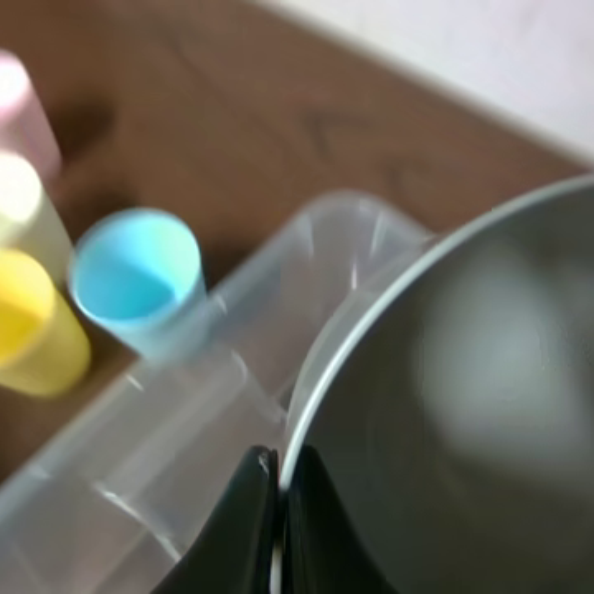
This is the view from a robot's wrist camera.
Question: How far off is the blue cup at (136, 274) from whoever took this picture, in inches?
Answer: Roughly 13.7 inches

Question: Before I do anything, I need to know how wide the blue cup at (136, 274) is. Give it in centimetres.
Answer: Roughly 7.7 centimetres

